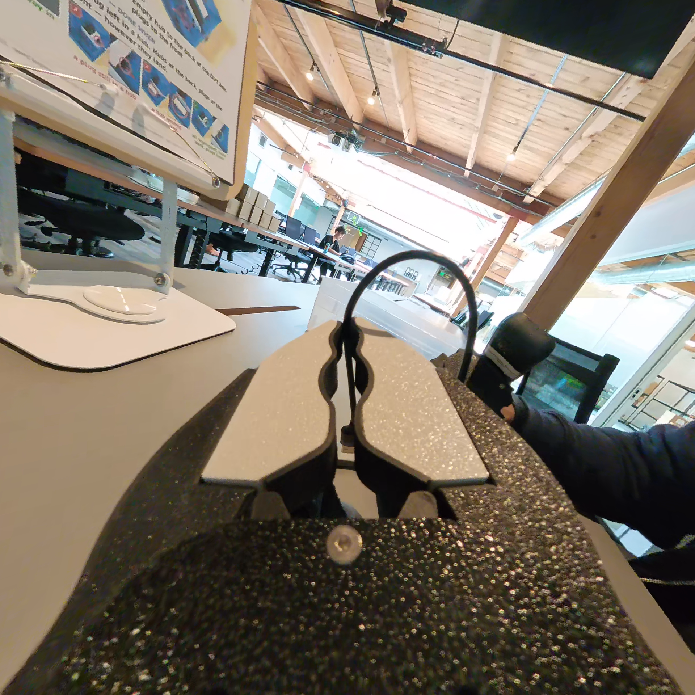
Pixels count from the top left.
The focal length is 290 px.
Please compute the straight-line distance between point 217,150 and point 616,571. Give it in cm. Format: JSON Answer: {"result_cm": 64.7}
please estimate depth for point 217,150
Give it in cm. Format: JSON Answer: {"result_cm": 37.0}
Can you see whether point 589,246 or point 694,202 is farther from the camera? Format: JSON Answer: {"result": "point 694,202"}
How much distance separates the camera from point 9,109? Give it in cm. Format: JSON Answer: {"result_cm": 20.7}
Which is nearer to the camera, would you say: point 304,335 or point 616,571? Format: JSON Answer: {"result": "point 304,335"}
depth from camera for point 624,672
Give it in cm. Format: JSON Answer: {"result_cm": 3.8}
